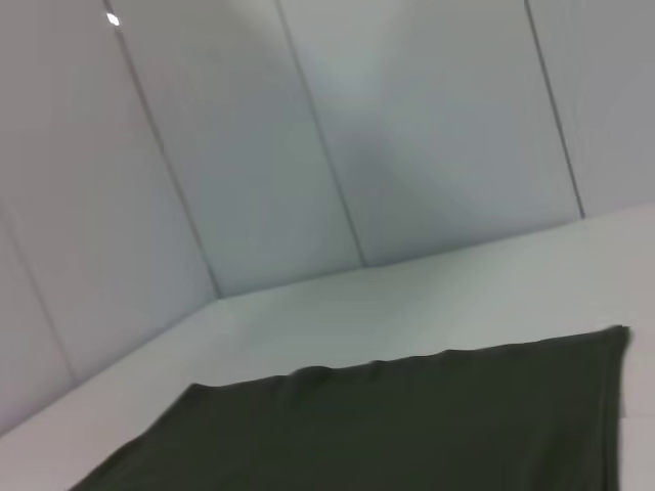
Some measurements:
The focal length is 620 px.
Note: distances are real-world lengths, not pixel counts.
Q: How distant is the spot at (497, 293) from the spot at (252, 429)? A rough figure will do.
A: 356 millimeters
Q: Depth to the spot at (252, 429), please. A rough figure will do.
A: 651 millimeters
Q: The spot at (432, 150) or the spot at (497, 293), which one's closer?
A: the spot at (497, 293)
